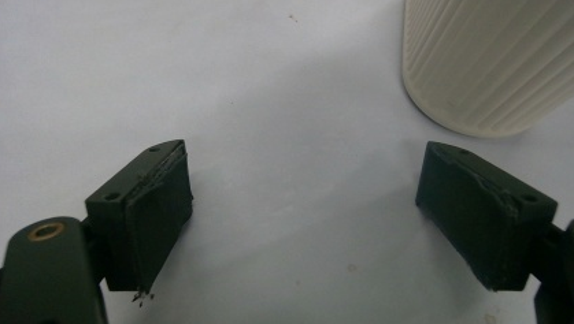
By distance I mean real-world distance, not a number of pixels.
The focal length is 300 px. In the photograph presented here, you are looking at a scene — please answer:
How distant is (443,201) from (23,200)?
138 millimetres

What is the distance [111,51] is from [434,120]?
0.143 metres

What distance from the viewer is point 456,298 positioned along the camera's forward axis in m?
0.092

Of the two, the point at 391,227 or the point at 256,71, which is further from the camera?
the point at 256,71

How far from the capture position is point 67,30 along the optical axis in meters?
0.138

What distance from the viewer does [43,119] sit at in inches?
4.63

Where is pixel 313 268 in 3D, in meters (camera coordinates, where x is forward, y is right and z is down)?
(0.096, 0.008, 0.035)

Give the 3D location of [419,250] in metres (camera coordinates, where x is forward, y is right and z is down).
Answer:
(0.098, 0.044, 0.030)

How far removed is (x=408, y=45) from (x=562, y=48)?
5.2 centimetres

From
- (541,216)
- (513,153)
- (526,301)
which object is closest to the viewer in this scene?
(541,216)

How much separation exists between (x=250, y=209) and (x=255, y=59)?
0.068 metres

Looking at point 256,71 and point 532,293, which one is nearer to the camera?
point 532,293

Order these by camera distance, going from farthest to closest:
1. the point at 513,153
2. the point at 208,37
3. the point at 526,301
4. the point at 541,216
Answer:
the point at 208,37 > the point at 513,153 > the point at 526,301 > the point at 541,216

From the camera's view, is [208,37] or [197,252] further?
[208,37]

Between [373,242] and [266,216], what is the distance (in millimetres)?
37

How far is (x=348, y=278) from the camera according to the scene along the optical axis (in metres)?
0.095

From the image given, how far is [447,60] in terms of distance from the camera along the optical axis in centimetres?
10.1

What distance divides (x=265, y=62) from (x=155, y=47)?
0.051 metres

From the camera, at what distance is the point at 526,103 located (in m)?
0.098

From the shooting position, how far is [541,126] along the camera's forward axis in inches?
4.65

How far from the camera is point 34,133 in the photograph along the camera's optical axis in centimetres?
11.5

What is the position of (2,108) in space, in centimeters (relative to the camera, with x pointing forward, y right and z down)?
(11.9, -11.5, -2.2)

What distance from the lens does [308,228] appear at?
0.331 ft
